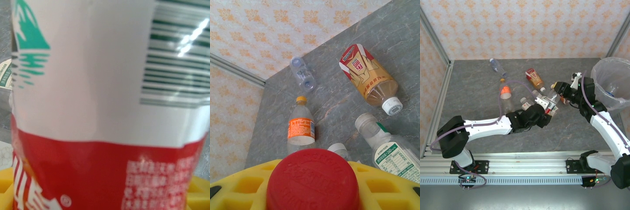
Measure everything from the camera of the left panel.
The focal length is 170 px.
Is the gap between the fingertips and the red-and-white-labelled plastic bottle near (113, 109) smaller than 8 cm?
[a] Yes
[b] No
[a]
